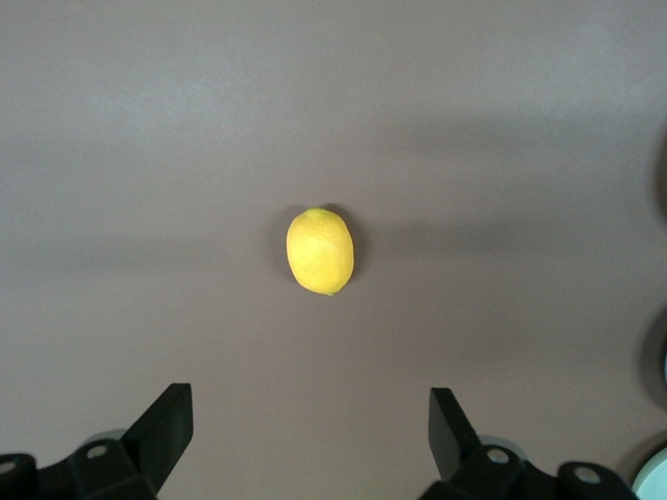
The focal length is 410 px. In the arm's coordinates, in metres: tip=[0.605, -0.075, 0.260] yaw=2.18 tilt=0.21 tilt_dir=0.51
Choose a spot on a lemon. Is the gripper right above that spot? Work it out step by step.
Lemon: at (320, 249)
Spot straight below the gripper: (329, 257)
Gap right in the image ≈ -0.008 m
Gap up in the image ≈ 0.007 m
Image right, in the arm's axes = (cos(yaw), sin(yaw)) = (cos(2.18), sin(2.18)) = (-0.572, 0.820)
Image up, in the arm's axes = (-sin(yaw), cos(yaw)) = (-0.820, -0.572)
Move = gap right · image right + gap up · image up = -0.008 · (-0.572, 0.820) + 0.007 · (-0.820, -0.572) = (-0.001, -0.011) m
Target = tip + move = (0.605, -0.075) + (-0.001, -0.011) = (0.604, -0.086) m
Length of the move = √((-0.001)² + (-0.011)²) = 0.011 m
Lined up (within 0.02 m)? 0.011 < 0.02, so yes
